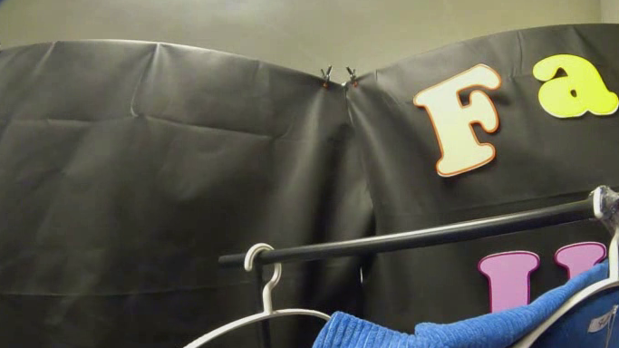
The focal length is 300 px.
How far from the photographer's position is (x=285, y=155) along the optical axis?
2.378 feet

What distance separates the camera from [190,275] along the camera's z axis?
1.470 ft

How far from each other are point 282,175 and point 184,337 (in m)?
0.455

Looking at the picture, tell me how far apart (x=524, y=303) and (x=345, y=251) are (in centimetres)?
56.1

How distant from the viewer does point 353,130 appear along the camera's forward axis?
962 mm

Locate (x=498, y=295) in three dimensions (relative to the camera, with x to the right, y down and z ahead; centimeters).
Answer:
(45.0, 30.7, 51.9)

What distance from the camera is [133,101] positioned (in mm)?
526

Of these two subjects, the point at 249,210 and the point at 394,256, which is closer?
the point at 249,210

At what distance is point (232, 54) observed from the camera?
0.771 metres

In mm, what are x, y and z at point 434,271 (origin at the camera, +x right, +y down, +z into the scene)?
(324, 276, 656)

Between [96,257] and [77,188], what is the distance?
14.0 centimetres

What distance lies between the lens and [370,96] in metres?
0.964

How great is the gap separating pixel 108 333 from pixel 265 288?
0.300 metres

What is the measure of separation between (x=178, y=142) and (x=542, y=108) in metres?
0.843

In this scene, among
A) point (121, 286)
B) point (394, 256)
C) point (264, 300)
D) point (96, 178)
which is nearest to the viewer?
point (264, 300)

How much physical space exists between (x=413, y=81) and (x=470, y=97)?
22.3cm

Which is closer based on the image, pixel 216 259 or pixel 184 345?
pixel 184 345

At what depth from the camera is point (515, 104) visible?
590 mm

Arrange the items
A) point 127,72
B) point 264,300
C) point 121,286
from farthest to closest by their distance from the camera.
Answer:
point 127,72 → point 121,286 → point 264,300

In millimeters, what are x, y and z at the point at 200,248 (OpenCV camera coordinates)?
(-200, 147, 483)

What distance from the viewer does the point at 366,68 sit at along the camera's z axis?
3.716 ft

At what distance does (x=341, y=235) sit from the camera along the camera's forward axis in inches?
28.40

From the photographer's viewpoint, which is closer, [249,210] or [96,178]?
[96,178]
